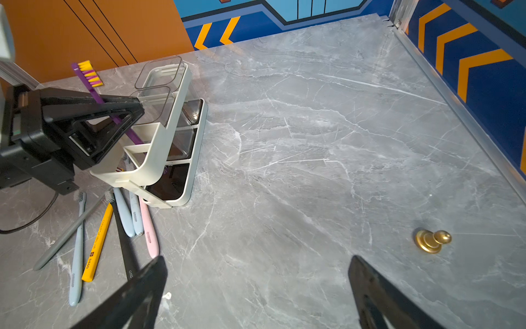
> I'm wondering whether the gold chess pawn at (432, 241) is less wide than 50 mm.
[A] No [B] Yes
B
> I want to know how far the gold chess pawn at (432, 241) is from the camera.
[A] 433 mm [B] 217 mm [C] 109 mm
B
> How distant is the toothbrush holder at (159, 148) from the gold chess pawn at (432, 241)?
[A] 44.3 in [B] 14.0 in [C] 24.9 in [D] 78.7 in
B
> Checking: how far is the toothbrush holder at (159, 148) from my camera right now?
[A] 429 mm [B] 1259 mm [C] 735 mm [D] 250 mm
D
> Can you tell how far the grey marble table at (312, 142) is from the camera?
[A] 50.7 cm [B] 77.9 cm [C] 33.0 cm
C
